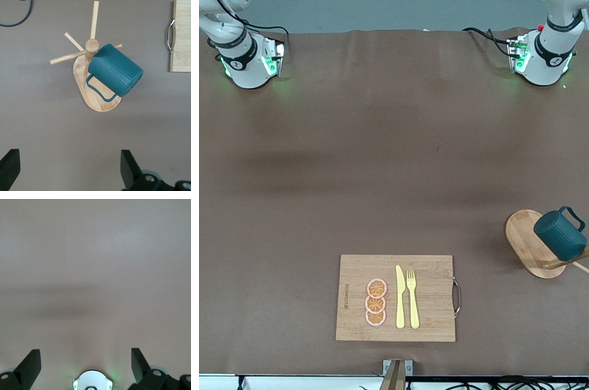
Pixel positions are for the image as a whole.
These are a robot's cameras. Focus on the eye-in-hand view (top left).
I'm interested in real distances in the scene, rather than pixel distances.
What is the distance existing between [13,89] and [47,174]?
335mm

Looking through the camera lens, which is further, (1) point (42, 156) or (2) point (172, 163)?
(2) point (172, 163)

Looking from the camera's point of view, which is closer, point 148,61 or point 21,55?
point 21,55

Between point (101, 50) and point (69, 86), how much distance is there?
267 mm

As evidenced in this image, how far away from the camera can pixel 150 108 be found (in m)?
0.631

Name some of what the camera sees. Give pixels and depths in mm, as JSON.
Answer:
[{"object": "cup", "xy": [117, 73], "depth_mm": 351}]

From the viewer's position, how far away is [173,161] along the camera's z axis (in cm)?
65.4

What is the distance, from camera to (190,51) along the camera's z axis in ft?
1.991

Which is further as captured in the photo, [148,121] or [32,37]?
[148,121]

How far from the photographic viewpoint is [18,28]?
57.0 cm

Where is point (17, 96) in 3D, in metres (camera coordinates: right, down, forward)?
(-0.279, 0.004, 0.588)

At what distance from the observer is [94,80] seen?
0.596 meters

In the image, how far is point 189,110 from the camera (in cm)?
64.3

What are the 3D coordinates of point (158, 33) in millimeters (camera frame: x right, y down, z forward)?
(215, -215, 610)

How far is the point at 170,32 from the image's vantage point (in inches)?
23.96

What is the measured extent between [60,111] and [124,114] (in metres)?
0.230

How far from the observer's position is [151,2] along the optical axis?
59.8 cm

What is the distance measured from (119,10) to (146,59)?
196mm
